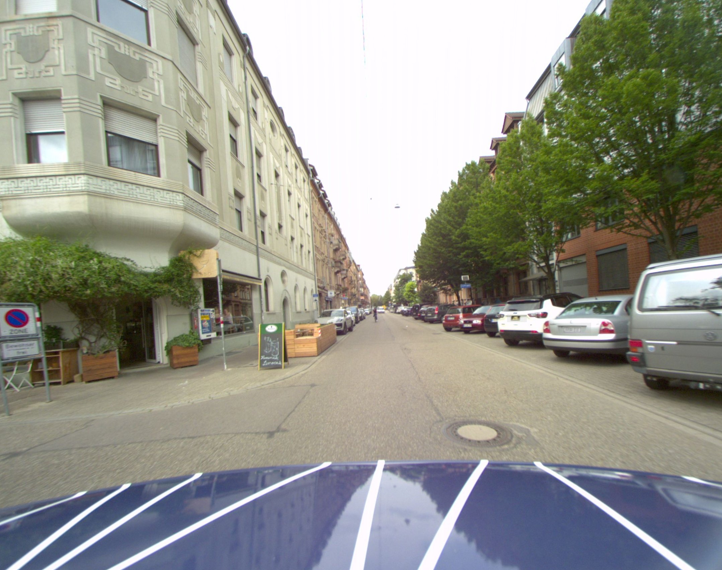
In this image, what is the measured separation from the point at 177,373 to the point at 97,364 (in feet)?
5.92

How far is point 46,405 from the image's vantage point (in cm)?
662

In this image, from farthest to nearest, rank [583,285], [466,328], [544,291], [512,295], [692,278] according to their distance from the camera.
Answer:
[512,295] > [544,291] > [583,285] > [466,328] > [692,278]

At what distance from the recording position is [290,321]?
21.8 m

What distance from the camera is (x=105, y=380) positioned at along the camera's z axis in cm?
821

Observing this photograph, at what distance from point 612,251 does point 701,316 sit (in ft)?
54.0

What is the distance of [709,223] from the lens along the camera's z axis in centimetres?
1162

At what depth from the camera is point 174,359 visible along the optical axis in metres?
9.25

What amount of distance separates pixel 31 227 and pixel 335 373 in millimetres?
8135

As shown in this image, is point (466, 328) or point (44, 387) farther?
point (466, 328)

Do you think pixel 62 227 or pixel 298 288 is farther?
pixel 298 288

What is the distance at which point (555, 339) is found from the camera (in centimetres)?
651

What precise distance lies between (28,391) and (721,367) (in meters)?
13.9

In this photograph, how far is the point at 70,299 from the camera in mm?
7694

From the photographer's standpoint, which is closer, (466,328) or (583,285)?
(466,328)

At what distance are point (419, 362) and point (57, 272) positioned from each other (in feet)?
29.7

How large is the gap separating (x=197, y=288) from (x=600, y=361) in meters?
11.5

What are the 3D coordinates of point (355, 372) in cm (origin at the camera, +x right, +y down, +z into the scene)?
(-10, 229, 776)

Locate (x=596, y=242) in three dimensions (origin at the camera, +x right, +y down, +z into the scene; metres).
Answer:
(14.62, -2.60, 18.02)

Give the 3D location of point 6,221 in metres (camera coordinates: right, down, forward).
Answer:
(-8.46, -1.47, 8.10)

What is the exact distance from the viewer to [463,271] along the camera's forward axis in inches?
1142

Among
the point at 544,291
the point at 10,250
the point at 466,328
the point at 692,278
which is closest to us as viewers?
the point at 692,278

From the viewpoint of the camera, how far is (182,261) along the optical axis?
31.9 feet
